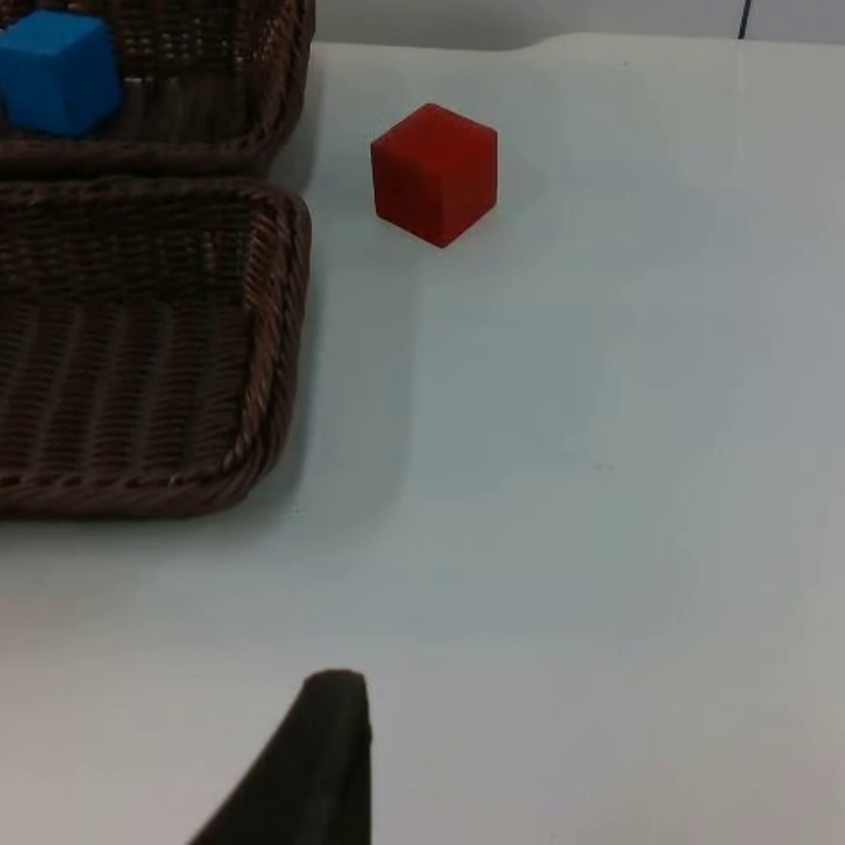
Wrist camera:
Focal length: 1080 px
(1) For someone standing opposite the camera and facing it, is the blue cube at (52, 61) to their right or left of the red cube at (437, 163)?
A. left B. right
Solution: B
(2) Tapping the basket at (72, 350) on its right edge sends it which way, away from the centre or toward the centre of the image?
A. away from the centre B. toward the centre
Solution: A
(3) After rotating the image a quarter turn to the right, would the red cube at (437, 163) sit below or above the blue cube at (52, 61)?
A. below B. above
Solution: A
